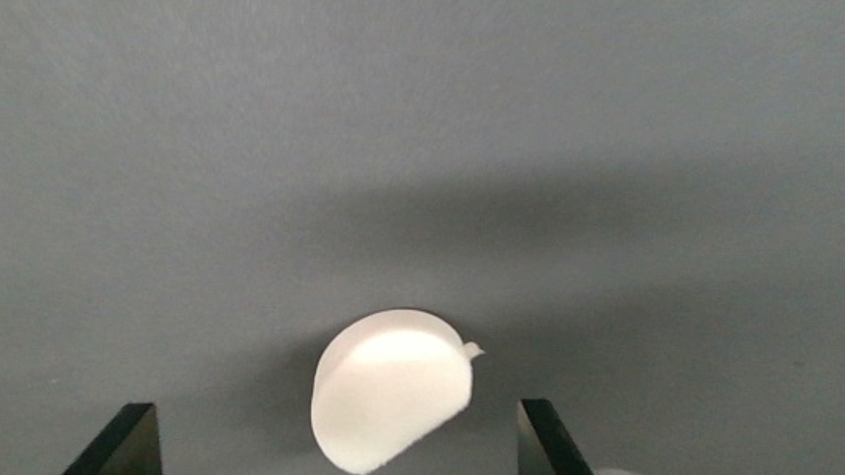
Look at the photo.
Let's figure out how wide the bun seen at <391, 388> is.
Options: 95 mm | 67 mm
67 mm
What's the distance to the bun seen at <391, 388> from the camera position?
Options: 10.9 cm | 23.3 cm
23.3 cm
